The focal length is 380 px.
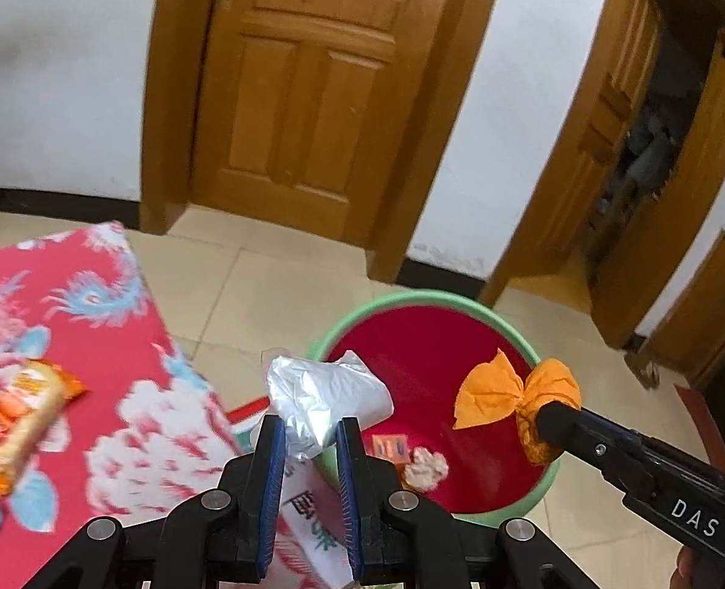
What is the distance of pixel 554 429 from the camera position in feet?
0.491

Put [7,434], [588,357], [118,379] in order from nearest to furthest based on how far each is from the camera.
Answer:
[7,434]
[118,379]
[588,357]

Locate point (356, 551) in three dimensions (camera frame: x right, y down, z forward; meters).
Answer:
(0.000, 0.052, 0.065)

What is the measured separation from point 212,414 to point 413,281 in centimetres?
124.9

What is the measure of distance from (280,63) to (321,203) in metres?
0.583

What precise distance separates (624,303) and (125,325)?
2.095 metres

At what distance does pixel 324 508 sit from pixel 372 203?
1220 millimetres

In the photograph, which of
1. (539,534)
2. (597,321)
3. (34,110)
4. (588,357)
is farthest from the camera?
(597,321)

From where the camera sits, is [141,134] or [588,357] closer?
[141,134]

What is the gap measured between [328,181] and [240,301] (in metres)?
0.606

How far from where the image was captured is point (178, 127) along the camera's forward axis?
114.7 centimetres

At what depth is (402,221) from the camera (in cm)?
127.7

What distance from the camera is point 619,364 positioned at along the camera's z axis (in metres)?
1.584

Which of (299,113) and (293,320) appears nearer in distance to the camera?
(293,320)

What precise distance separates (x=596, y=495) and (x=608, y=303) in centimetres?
119.0

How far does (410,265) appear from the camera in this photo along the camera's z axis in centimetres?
138.7

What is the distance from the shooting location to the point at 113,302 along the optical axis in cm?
25.9

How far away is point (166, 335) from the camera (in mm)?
248

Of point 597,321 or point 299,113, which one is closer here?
point 299,113

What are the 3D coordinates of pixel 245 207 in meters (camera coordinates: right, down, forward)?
(-0.474, -0.367, 1.486)

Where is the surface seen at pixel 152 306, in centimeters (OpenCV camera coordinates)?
(-16.4, 0.7, 26.5)

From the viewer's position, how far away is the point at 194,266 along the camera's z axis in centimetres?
118.4

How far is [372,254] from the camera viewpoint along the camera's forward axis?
1.444m
